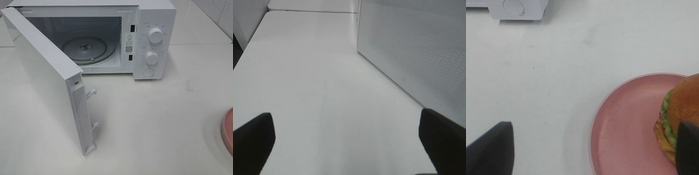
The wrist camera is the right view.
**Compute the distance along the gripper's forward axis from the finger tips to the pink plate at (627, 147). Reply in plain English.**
Moving straight along its axis, the tool tip reaches the level of the pink plate at (627, 147) after 204 mm.

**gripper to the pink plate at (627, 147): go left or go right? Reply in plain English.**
To center on the pink plate at (627, 147), the arm must translate right.

